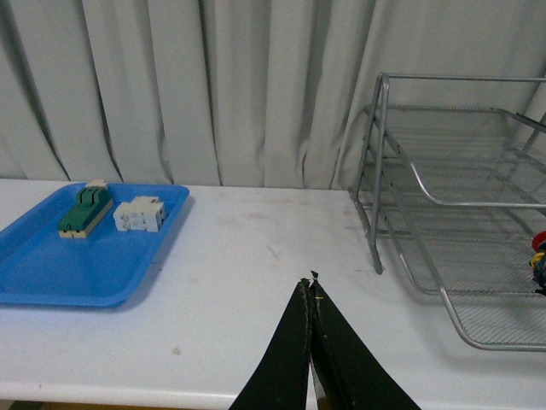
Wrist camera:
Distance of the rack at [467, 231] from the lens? 60.6 centimeters
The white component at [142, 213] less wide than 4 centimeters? no
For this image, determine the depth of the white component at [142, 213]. 56.8 centimeters
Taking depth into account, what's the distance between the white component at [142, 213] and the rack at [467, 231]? 56.7 centimeters
